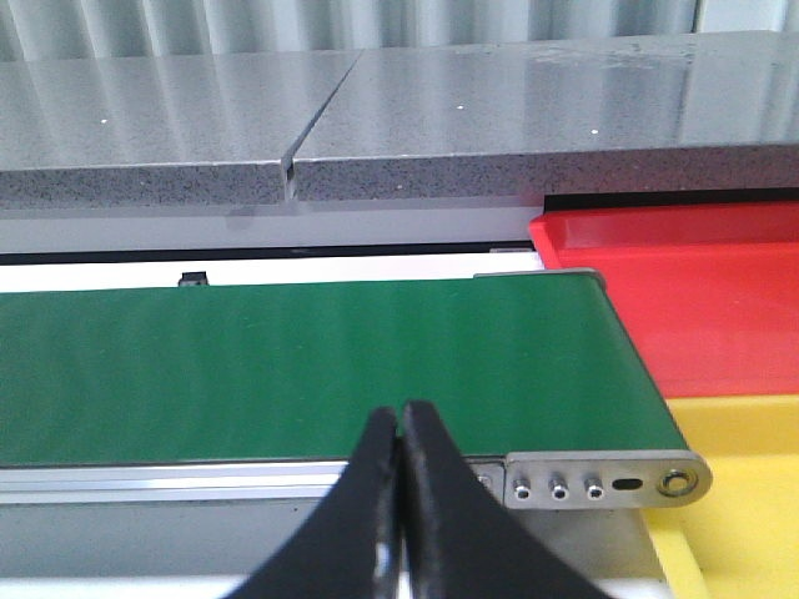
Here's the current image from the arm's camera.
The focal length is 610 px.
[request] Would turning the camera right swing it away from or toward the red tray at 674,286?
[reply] toward
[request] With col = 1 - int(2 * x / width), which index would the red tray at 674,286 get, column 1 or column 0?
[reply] column 0
